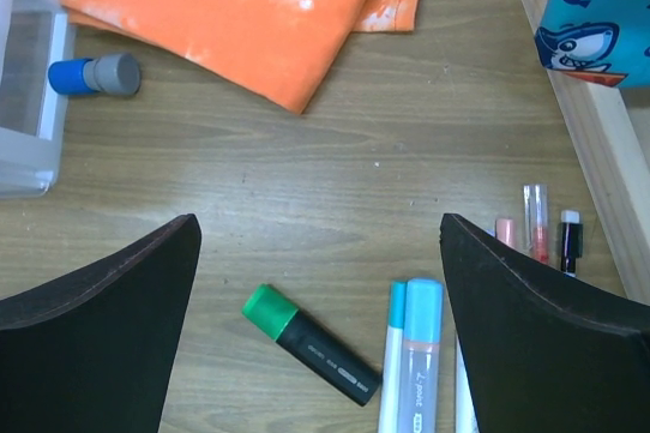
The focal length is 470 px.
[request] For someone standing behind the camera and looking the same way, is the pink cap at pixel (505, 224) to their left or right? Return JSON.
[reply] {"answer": "right"}
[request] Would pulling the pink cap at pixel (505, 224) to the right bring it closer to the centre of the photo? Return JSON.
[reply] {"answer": "no"}
